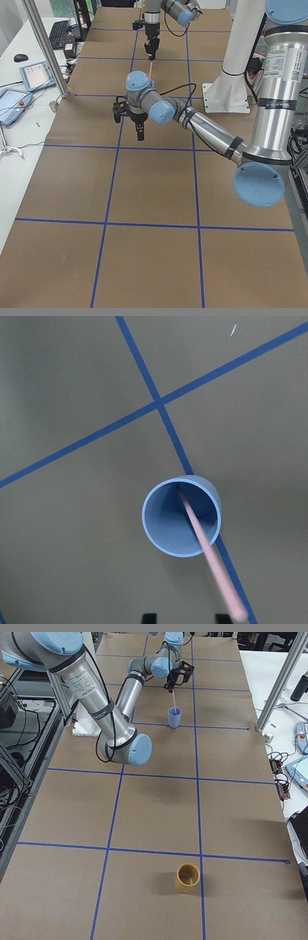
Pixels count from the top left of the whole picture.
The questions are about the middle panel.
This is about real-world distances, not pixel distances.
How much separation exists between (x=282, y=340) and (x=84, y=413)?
272mm

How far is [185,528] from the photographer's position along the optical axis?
0.360 metres

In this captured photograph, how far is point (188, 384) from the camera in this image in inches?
14.89

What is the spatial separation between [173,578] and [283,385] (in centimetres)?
28.9

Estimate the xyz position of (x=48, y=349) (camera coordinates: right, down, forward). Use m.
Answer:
(-0.152, -0.174, 0.430)

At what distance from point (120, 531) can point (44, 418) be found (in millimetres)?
201

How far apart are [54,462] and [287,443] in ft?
1.067

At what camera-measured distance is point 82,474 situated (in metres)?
0.437

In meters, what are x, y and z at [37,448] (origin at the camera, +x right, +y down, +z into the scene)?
(-0.176, -0.034, 0.454)

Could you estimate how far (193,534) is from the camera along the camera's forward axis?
1.129 feet

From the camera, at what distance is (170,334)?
37.7cm

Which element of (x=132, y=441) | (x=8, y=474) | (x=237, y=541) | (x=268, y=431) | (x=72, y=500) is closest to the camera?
(x=268, y=431)

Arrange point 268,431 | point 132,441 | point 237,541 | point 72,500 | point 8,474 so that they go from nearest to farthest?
point 268,431, point 237,541, point 132,441, point 72,500, point 8,474

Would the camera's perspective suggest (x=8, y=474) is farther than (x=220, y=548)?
Yes

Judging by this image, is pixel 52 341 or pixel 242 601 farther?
pixel 52 341

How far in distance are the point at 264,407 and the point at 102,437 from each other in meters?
0.219

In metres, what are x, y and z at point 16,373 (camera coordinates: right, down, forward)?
(-0.206, -0.145, 0.450)

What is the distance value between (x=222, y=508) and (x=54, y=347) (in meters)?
0.326

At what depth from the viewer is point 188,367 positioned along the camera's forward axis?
0.376 metres

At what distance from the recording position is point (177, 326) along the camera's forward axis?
0.374 metres

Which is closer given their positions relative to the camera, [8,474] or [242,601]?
[242,601]

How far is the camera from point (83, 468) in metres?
0.435

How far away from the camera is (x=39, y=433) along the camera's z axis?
0.450 meters
